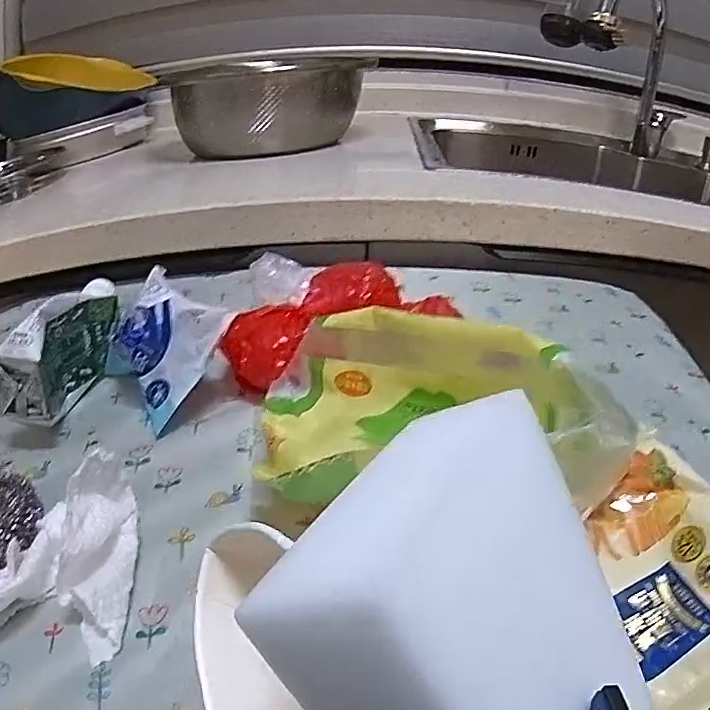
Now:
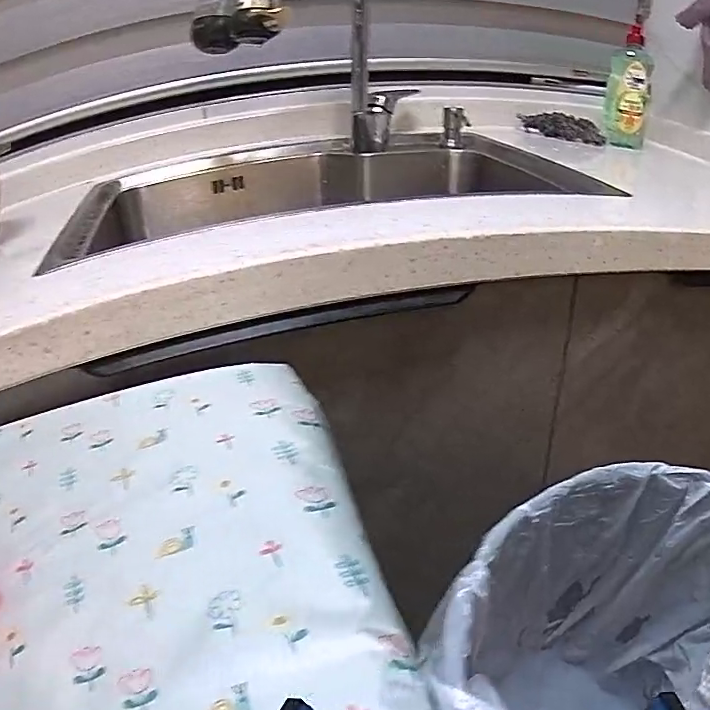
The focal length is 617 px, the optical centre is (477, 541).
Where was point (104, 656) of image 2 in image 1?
hidden
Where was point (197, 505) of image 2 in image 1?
[612, 352]
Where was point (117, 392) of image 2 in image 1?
[507, 273]
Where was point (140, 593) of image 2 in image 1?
hidden
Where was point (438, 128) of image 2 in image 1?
[695, 151]
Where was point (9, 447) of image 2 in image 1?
[421, 282]
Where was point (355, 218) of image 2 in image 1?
[681, 208]
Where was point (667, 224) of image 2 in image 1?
out of view
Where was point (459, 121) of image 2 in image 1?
out of view
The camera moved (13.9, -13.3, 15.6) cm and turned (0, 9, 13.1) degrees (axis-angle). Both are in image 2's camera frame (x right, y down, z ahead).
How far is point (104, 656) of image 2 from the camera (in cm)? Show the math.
In image 1: hidden, so can't triangulate
Depth by eye ≈ 22.2 cm
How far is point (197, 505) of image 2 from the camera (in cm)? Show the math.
In image 1: (612, 352)
Lens distortion: too large to triangulate
Depth by eye ≈ 28.7 cm
